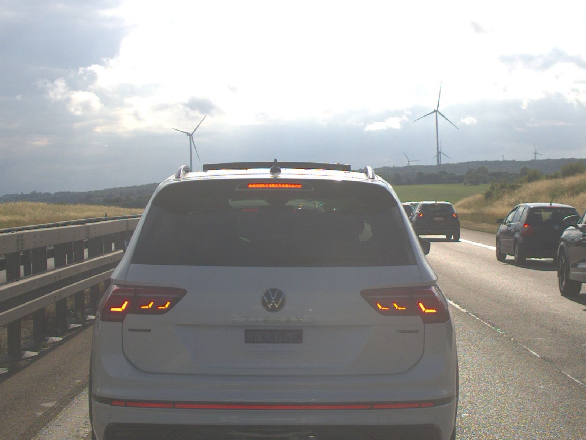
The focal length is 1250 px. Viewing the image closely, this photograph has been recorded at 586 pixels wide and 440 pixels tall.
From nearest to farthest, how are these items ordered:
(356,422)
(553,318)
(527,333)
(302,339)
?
(356,422) → (302,339) → (527,333) → (553,318)

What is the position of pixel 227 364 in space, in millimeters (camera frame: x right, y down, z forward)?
(-291, 638, 5603)

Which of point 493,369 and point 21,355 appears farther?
point 21,355

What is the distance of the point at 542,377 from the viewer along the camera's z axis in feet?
34.6

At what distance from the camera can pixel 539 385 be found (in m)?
10.1

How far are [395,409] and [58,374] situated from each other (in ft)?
19.0

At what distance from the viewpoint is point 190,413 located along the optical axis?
5.89 m

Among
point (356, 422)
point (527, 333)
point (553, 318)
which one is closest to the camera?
point (356, 422)

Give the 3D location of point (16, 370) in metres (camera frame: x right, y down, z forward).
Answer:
(-2.61, 1.41, 11.83)

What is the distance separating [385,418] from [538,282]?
17.6 meters

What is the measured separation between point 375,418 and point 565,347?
7.56 metres

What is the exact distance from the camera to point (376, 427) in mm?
5527

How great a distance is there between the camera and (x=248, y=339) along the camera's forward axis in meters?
5.60

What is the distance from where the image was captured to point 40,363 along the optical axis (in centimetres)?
1192

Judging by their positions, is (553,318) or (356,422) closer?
(356,422)

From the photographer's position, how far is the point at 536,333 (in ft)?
45.9

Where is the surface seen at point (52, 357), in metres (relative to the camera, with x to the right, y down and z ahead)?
(-2.37, 1.35, 12.40)

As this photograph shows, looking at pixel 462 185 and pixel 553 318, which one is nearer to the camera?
pixel 462 185

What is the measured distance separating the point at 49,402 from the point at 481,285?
1356 cm

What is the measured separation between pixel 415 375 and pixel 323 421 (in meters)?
0.47

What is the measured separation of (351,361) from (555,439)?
2778mm

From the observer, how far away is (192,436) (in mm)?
5723

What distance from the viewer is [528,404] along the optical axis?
921 cm
